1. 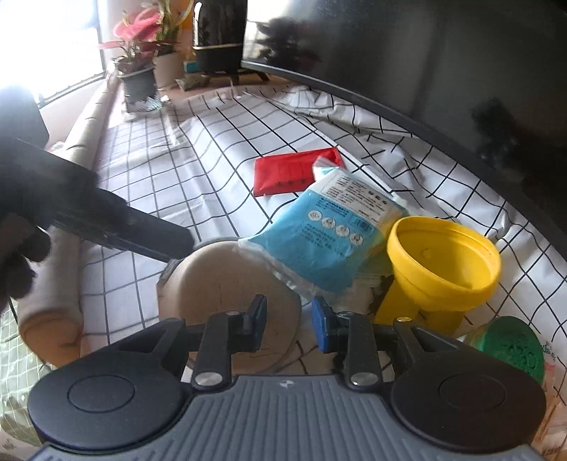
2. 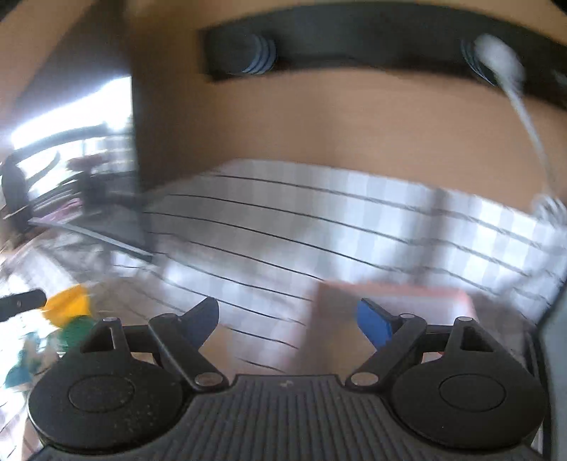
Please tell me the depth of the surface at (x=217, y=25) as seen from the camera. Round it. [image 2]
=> Around 26 centimeters.
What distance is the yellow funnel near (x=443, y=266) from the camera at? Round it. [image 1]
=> That's 18 centimeters.
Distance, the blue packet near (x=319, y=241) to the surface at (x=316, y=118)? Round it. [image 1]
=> Around 32 centimeters.
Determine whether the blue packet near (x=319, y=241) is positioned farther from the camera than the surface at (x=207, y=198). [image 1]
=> Nope
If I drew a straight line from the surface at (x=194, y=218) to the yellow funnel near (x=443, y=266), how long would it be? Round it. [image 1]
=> The distance is about 25 centimeters.
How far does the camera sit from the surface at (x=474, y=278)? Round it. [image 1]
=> Its depth is about 15 centimeters.
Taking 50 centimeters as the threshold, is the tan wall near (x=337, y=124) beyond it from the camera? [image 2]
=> Nope
